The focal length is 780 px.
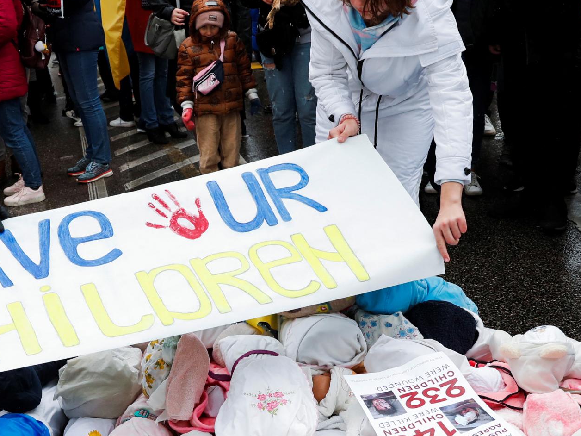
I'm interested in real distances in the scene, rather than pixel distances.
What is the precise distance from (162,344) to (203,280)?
1.42 ft

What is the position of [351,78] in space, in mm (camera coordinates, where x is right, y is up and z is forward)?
(249, 582, 3368)

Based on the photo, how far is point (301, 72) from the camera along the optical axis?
17.8 ft

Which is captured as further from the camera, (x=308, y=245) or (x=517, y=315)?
(x=517, y=315)

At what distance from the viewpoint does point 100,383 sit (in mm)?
2874

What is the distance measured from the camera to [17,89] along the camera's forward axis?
5948 mm

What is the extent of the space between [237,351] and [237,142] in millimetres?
3137

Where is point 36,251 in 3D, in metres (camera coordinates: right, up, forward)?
(-0.90, -0.12, 2.68)

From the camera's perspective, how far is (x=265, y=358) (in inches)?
111

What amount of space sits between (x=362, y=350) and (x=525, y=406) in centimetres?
64

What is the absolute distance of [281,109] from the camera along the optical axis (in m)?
5.66

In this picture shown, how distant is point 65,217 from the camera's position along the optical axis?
111 inches

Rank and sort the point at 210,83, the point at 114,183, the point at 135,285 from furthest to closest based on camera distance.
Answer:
the point at 114,183
the point at 210,83
the point at 135,285

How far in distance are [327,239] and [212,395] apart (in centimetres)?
73

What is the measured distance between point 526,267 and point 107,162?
12.2 feet

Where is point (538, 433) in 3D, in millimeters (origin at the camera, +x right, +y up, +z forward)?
(800, -704, 2574)

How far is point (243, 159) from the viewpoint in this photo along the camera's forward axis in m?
6.92

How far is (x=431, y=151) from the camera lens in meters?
6.06

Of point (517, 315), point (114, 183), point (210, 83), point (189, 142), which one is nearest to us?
point (517, 315)

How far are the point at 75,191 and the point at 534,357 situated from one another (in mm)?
4573

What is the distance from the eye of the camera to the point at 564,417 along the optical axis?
2583mm

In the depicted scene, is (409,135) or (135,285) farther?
(409,135)
